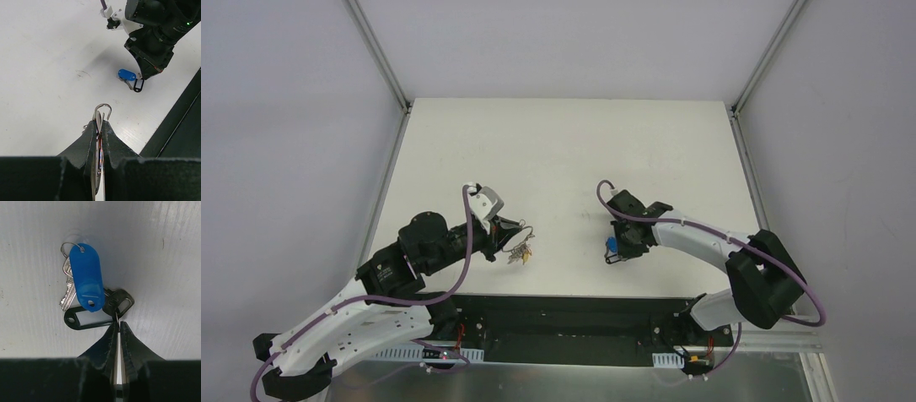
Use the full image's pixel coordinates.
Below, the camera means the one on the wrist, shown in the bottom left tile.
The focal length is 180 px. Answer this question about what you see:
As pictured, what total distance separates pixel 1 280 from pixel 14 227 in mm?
45

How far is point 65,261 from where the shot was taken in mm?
131

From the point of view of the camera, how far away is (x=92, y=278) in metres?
0.120

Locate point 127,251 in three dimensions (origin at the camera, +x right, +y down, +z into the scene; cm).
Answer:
(1.9, -3.3, 12.1)

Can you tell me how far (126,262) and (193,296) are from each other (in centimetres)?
5.9

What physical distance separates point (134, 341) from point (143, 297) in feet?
0.170

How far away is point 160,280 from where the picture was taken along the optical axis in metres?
0.129

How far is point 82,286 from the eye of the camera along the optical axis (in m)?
0.125

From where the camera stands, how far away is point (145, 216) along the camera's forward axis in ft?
0.352

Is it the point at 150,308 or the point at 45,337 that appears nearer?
the point at 150,308

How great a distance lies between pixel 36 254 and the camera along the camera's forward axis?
0.132 metres

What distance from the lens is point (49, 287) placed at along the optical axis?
5.74 inches

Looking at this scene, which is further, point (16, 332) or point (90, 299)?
point (16, 332)

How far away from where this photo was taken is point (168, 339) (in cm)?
16.1

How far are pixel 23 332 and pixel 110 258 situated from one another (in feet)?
0.372

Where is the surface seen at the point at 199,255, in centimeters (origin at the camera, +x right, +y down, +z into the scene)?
(6.7, -3.1, 11.5)

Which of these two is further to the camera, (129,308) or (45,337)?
(45,337)
